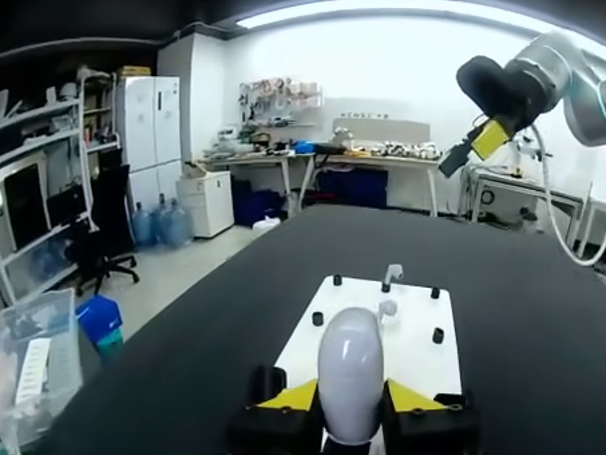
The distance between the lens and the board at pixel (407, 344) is 0.23m.
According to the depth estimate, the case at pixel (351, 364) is 0.08m from the camera.
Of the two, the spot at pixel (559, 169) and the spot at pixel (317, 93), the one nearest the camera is the spot at pixel (559, 169).
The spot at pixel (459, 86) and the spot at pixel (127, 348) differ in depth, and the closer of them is the spot at pixel (127, 348).
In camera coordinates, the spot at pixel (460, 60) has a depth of 2.30m.
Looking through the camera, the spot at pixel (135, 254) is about 2.57m away.
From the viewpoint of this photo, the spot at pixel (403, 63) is 2.58m away.
